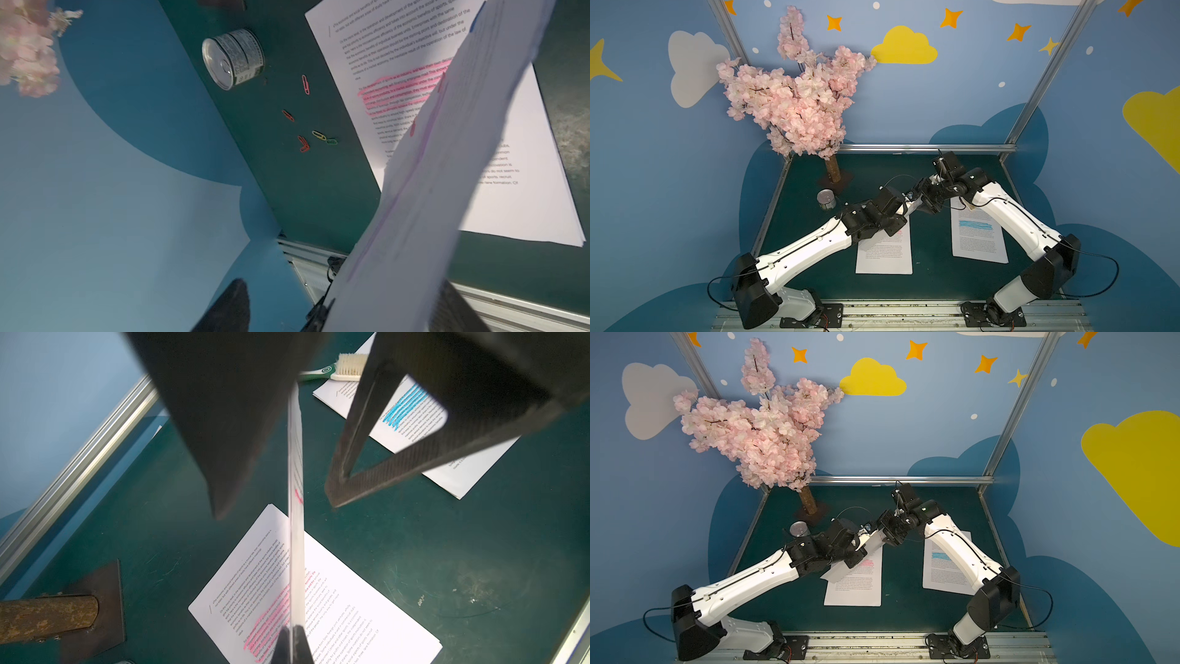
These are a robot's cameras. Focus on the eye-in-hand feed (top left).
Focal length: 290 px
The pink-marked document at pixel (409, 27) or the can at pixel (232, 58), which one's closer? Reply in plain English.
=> Out of the can at pixel (232, 58) and the pink-marked document at pixel (409, 27), closest to the camera is the pink-marked document.
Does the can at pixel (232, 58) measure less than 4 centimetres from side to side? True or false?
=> false
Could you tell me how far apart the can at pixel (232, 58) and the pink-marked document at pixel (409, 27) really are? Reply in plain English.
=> A straight line from the can at pixel (232, 58) to the pink-marked document at pixel (409, 27) would be 10.3 inches long.
